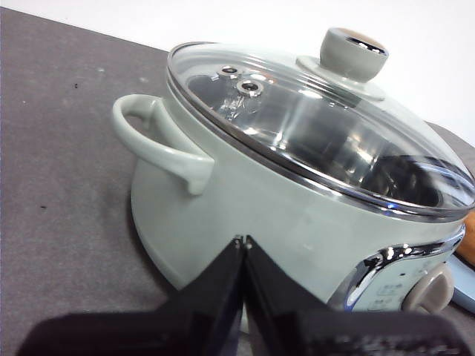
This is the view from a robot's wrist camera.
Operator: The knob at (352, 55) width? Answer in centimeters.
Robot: The width across the knob at (352, 55) works out to 4.4 centimetres.
